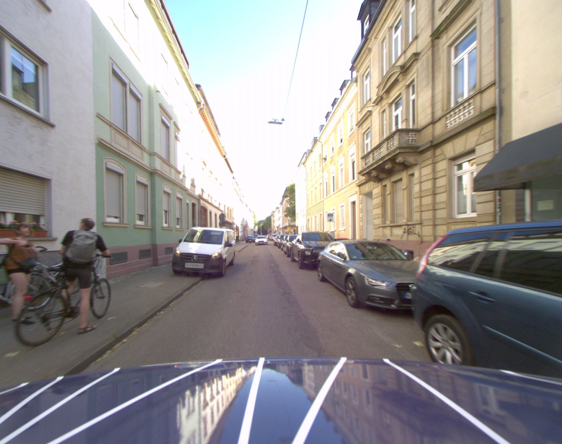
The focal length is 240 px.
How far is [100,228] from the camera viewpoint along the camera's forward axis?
23.3 ft

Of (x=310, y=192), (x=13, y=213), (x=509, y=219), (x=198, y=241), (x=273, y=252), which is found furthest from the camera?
(x=310, y=192)

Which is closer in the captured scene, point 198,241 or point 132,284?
point 132,284

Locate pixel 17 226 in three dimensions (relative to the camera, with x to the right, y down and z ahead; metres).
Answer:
(-5.99, 0.10, 5.00)

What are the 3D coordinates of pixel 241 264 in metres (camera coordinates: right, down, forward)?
(-2.35, 2.45, 13.55)

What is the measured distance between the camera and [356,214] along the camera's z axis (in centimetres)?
1713

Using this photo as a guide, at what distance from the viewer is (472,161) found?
27.2 feet

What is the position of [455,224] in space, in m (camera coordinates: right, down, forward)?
(5.74, 0.12, 8.55)

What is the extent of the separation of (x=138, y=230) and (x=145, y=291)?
12.4ft

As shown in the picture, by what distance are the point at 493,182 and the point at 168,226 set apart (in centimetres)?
1256

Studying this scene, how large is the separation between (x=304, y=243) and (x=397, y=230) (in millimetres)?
4435

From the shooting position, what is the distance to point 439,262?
3.06 m

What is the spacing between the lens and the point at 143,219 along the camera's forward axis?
10.2m

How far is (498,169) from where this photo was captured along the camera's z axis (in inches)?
241

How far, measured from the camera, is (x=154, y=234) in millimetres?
10518

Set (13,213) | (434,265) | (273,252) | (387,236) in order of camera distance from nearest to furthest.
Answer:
(434,265), (13,213), (387,236), (273,252)

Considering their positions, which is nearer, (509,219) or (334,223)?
(509,219)

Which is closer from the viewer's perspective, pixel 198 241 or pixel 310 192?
pixel 198 241

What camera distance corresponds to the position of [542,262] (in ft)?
6.61

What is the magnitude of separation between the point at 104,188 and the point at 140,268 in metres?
3.40

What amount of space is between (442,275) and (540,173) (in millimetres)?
3913

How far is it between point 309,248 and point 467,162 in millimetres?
5969

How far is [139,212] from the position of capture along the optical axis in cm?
984
